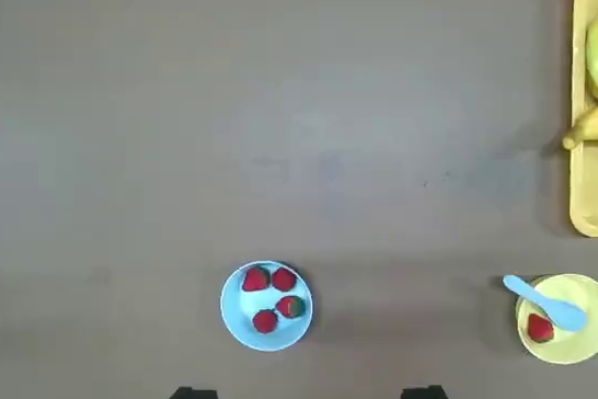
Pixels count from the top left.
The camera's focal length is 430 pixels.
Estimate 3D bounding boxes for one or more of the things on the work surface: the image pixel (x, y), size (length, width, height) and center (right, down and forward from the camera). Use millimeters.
1. blue bowl: [238, 307], [121, 112, 40], [-42, 142, 566] mm

